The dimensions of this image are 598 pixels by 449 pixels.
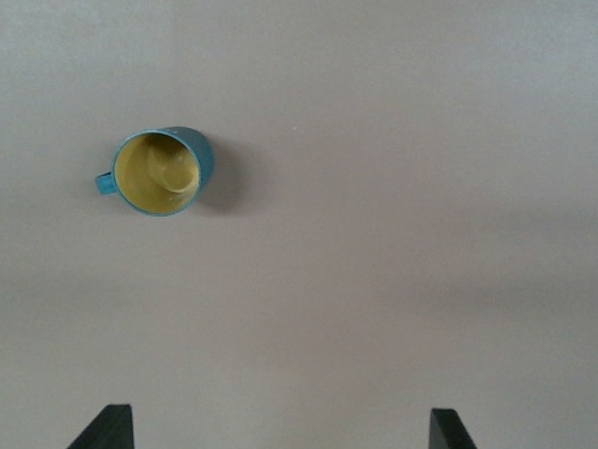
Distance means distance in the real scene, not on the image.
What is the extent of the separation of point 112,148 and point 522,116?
1.482 ft

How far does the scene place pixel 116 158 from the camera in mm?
490

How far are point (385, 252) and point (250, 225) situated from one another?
161 millimetres

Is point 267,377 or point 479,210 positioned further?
point 267,377

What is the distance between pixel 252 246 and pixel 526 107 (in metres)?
0.341

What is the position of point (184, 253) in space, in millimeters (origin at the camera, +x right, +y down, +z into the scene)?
(-133, 35, 598)

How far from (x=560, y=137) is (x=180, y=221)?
0.436m

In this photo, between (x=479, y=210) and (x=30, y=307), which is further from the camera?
(x=30, y=307)

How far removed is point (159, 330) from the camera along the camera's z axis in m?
0.624

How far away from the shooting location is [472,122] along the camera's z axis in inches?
21.44

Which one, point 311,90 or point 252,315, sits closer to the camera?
point 311,90

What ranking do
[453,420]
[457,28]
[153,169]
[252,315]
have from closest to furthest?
[453,420], [457,28], [153,169], [252,315]

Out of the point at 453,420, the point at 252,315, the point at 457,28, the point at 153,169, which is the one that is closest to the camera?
the point at 453,420

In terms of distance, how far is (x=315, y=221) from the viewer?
1.906 feet

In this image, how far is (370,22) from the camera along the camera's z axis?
0.524 m

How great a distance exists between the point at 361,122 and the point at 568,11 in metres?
0.241

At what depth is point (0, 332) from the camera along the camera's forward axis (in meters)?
0.634

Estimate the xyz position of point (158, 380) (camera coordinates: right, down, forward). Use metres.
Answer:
(-0.178, 0.198, 0.642)

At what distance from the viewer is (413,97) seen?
1.775 ft

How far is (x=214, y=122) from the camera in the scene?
0.557 m

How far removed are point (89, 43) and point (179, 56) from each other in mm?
95

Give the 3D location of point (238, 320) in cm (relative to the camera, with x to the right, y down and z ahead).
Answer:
(-7.3, 11.7, 61.7)

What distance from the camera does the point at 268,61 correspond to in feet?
1.767
